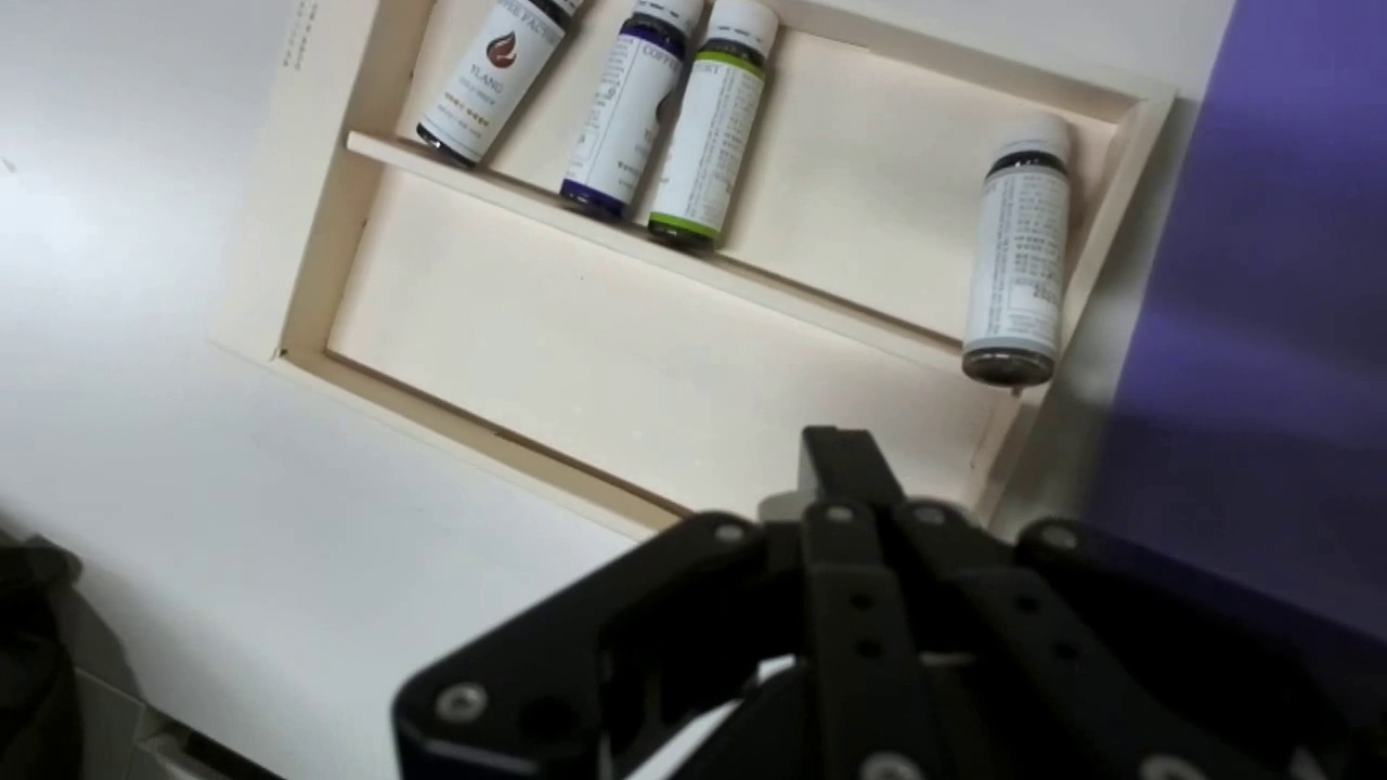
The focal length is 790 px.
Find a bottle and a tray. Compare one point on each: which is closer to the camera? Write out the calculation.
Bottle: at (1020, 252), depth ≈ 21.3 cm
Tray: at (479, 349), depth ≈ 29.6 cm
Comparison: 21.3 < 29.6
Answer: bottle
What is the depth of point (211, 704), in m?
0.337
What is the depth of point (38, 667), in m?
0.331
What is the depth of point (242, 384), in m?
0.325
